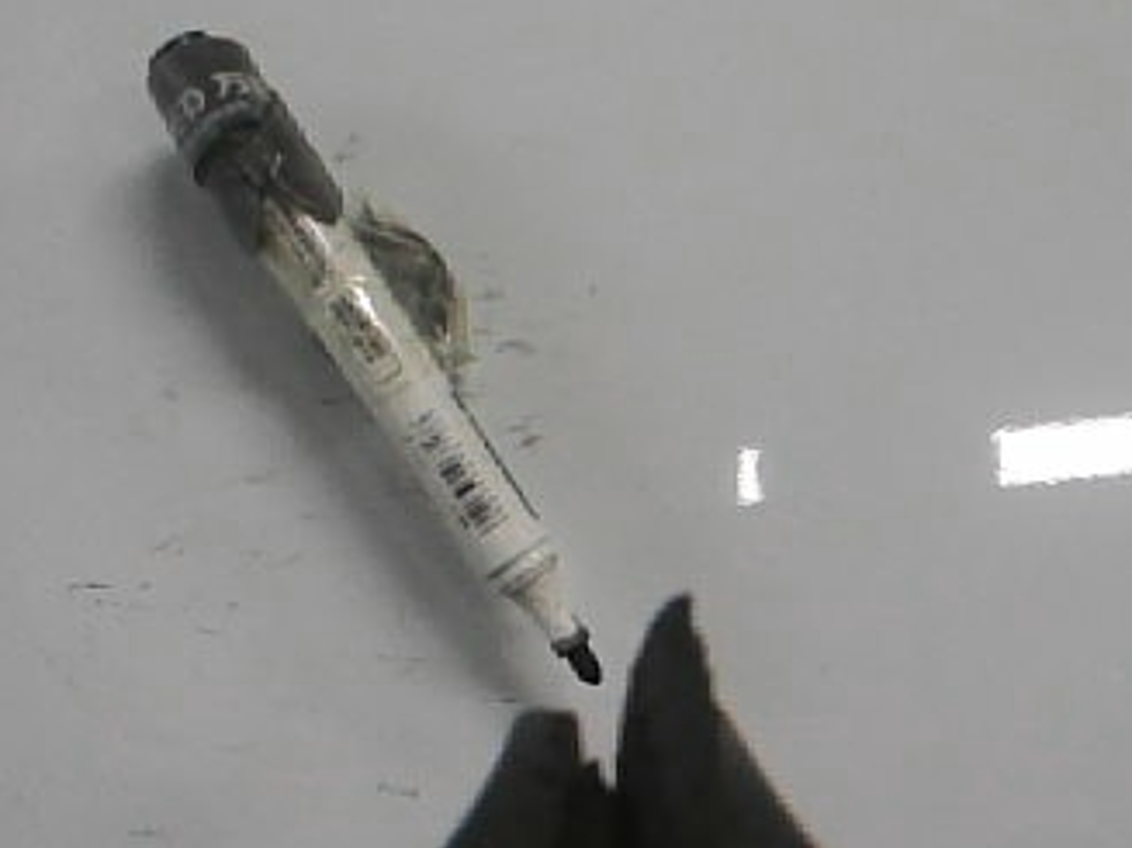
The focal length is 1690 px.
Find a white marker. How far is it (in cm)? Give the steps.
Pixel: (237, 136)
Edge pixels: (174, 39), (593, 682)
Span in the image = √((593 − 174)² + (682 − 39)²) = 767 px
True span ≈ 13.7 cm
Distance = focal length × true span ÷ span in the image = 1690 × 13.7 ÷ 767 = 30.2 cm
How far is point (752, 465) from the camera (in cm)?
32.6
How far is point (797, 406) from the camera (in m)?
0.33
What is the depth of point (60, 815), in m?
0.32
